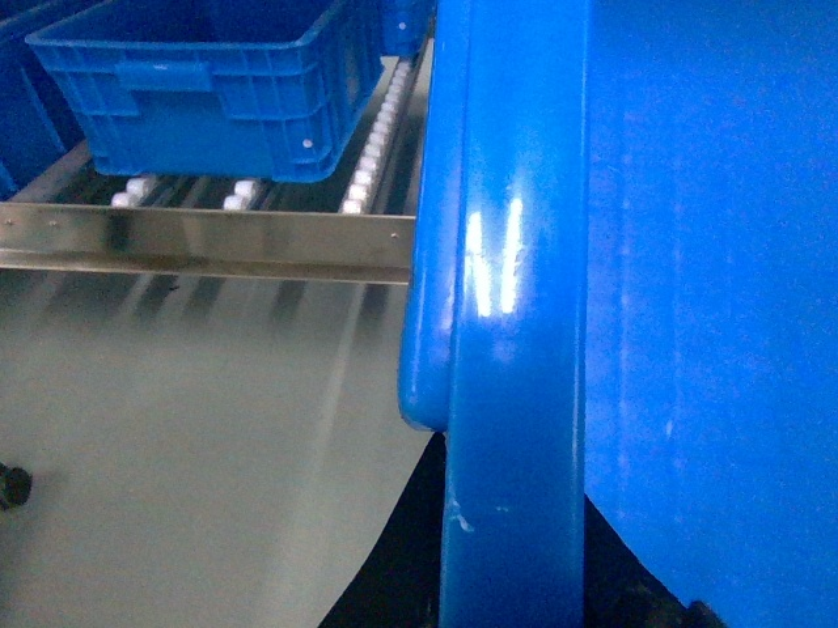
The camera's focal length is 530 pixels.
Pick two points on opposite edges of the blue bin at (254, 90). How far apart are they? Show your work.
True size: about 41.5 cm
Edges: (64, 90), (372, 90)
Size in the image = 372 - 64 = 308 px
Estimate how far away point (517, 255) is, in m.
0.066
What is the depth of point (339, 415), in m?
0.881
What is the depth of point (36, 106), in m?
0.654
